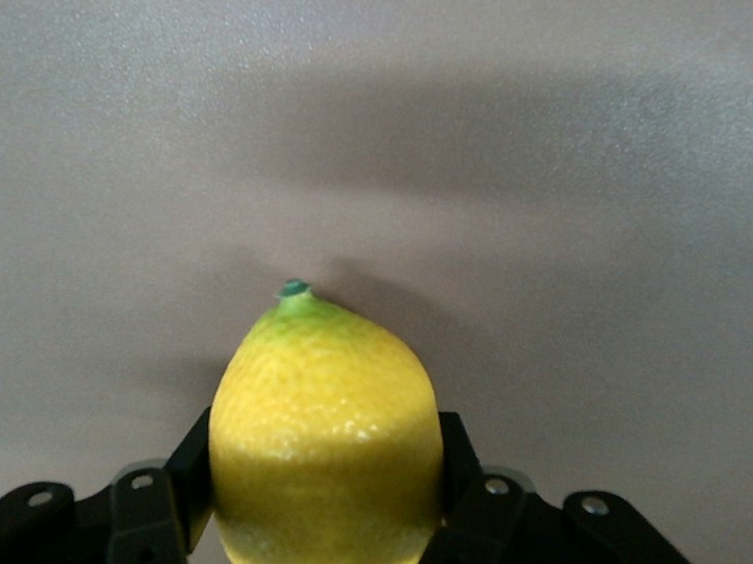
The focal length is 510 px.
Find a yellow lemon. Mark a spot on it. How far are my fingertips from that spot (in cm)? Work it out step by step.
Where the fingertips would meet: at (332, 447), depth ~ 16.4 cm
Yellow lemon: at (326, 436), depth ~ 10.8 cm
Ahead = object depth - fingertip depth = 10.8 - 16.4 = -5.6 cm
Right of the fingertips ~ 0.2 cm
Down from the fingertips ~ -2.4 cm
Distance = sqrt(ahead**2 + right**2 + down**2) = sqrt((-5.6)**2 + 0.2**2 + (-2.4)**2) = 6.1 cm
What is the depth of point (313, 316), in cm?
13.1
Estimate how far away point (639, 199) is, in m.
0.15
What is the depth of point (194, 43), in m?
0.14
